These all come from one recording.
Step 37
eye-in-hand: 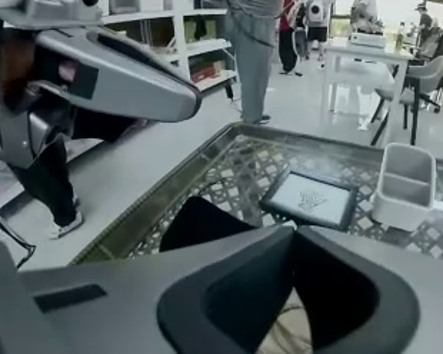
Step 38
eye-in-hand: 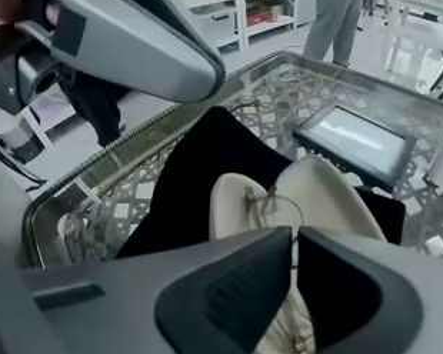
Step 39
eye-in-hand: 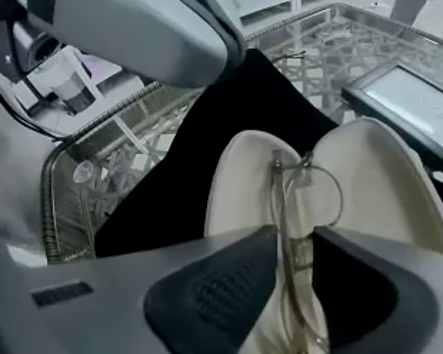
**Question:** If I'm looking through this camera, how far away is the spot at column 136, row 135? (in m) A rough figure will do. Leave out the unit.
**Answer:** 0.30

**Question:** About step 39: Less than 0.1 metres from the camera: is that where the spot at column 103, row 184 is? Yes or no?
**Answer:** No

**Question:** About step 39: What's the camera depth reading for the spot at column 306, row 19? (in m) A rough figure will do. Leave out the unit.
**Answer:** 0.32

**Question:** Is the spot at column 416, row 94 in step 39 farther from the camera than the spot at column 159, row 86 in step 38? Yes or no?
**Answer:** Yes

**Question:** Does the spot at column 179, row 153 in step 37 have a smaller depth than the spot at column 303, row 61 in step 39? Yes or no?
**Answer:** No

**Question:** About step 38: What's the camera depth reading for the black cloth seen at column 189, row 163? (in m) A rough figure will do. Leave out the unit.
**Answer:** 0.28

